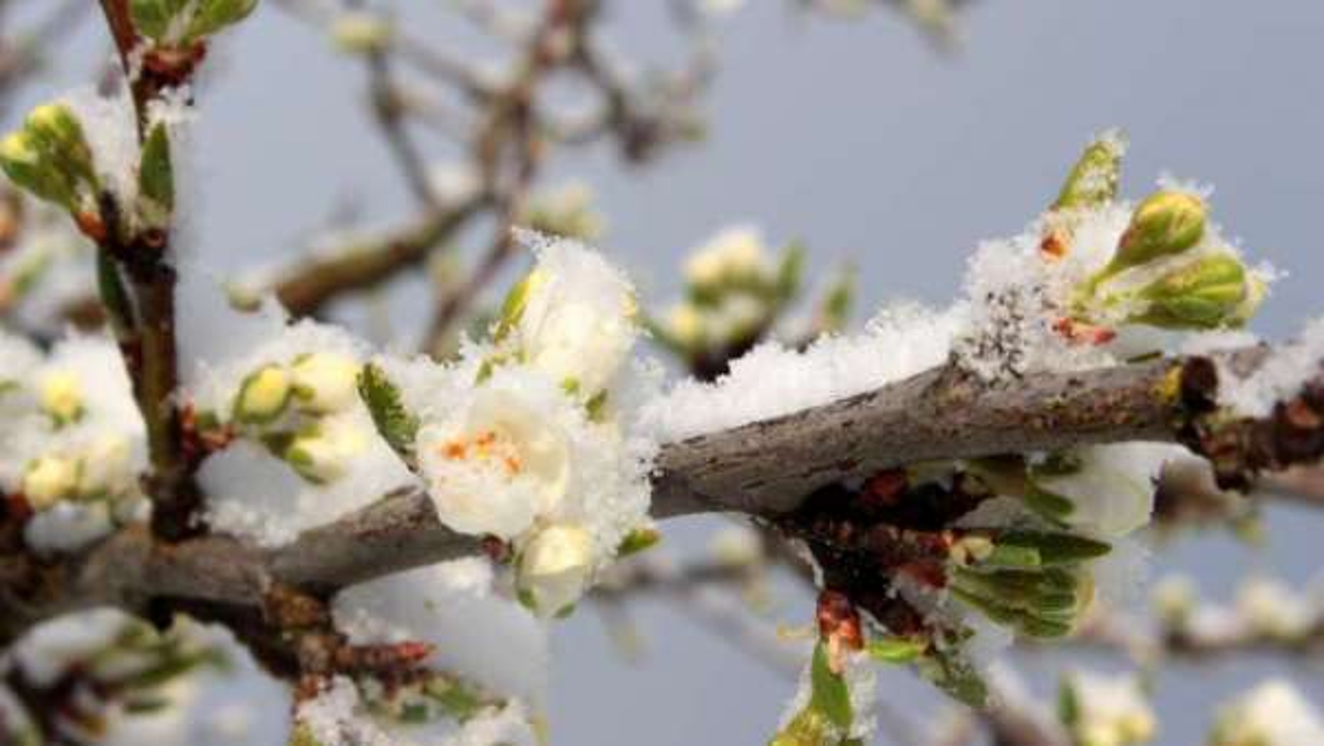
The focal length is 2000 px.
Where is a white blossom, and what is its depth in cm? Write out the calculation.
Location: (574, 316)
Opposite edges: (552, 241), (594, 393)
Apparent size = sqrt((594 - 552)**2 + (393 - 241)**2) = 158 px
Physical size ~ 1.3 cm
Depth = focal length * physical size / apparent size = 2000 * 1.3 / 158 = 16.5 cm
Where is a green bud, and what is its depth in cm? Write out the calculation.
Location: (1201, 296)
Opposite edges: (1130, 318), (1261, 283)
Apparent size = sqrt((1261 - 1130)**2 + (318 - 283)**2) = 136 px
Physical size ~ 1.0 cm
Depth = focal length * physical size / apparent size = 2000 * 1.0 / 136 = 14.7 cm
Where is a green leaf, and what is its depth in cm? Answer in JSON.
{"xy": [1055, 546], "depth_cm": 16.0}
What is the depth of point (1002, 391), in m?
0.147
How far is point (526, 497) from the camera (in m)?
0.155
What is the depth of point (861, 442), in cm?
15.3
